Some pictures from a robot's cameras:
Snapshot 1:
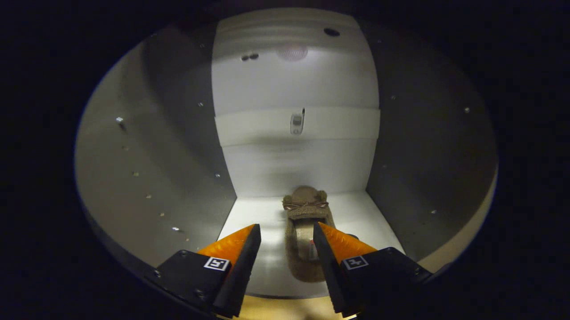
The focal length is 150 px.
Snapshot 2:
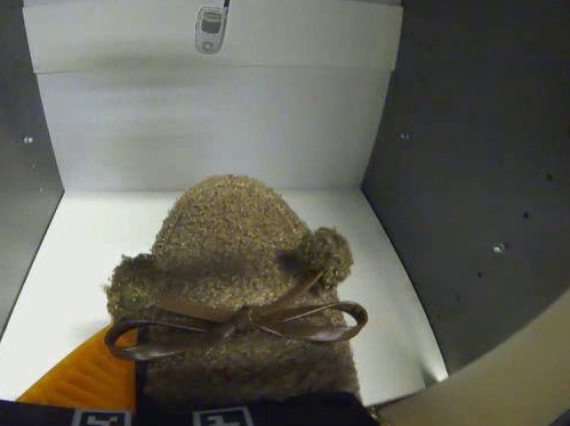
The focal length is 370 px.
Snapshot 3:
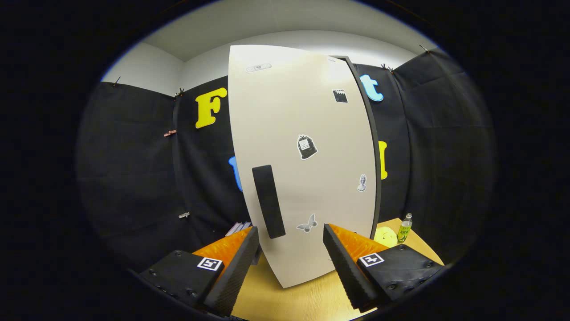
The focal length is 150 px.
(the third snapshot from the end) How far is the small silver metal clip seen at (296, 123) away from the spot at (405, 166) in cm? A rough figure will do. 22 cm
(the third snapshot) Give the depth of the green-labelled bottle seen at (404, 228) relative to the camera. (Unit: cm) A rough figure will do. 44 cm
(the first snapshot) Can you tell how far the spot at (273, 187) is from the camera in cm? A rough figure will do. 34 cm
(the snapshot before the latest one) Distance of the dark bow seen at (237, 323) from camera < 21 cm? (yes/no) Yes
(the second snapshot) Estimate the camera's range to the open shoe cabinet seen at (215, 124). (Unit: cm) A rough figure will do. 34 cm
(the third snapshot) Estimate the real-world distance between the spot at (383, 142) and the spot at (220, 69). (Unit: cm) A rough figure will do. 131 cm
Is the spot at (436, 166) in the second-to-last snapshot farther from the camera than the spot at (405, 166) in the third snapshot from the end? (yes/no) Yes
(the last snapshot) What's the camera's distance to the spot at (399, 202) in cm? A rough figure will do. 87 cm
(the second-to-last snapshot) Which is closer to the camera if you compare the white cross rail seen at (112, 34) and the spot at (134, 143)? The white cross rail seen at (112, 34)
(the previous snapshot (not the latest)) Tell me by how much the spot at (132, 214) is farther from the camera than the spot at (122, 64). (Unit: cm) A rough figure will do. 8 cm
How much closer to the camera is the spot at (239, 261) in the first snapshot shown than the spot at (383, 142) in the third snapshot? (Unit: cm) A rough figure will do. 74 cm
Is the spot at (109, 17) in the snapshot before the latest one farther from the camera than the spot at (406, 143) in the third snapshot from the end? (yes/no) Yes
